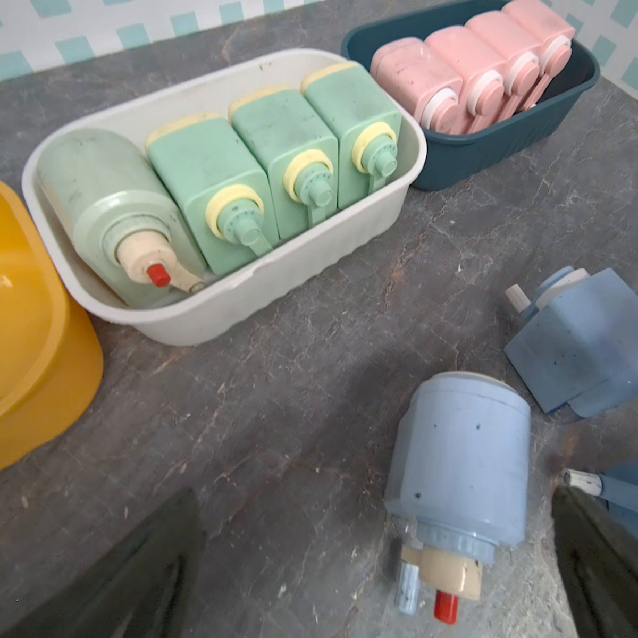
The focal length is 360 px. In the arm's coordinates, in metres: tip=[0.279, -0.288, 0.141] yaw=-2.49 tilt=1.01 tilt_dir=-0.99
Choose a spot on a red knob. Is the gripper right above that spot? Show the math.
Red knob: at (446, 607)
Where the gripper would land: (347, 524)
Error right in the image ≈ 0.041 m
Error up in the image ≈ -0.030 m
Image right, in the arm's axes = (cos(yaw), sin(yaw)) = (cos(-2.49), sin(-2.49)) = (-0.795, -0.606)
Image up, in the arm's axes = (-sin(yaw), cos(yaw)) = (0.606, -0.795)
Move = error right × image right + error up × image up = 0.041 × (-0.795, -0.606) + (-0.030) × (0.606, -0.795) = (-0.051, -0.001) m
New position = tip + move = (0.279, -0.288) + (-0.051, -0.001) = (0.228, -0.289) m
Distance to move = √((-0.051)² + (-0.001)²) = 0.051 m
Lined up (within 0.02 m)? 0.051 ≥ 0.02, so no
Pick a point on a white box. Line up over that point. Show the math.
White box: at (198, 317)
Where the gripper would land: (347, 524)
Error right in the image ≈ -0.088 m
Error up in the image ≈ 0.092 m
Image right, in the arm's axes = (cos(yaw), sin(yaw)) = (cos(-2.49), sin(-2.49)) = (-0.795, -0.606)
Image up, in the arm's axes = (-sin(yaw), cos(yaw)) = (0.606, -0.795)
Move = error right × image right + error up × image up = -0.088 × (-0.795, -0.606) + 0.092 × (0.606, -0.795) = (0.126, -0.020) m
New position = tip + move = (0.279, -0.288) + (0.126, -0.020) = (0.405, -0.308) m
Distance to move = √(0.126² + (-0.020)²) = 0.128 m
Lined up before moving (within 0.02 m)? 0.128 ≥ 0.02, so no
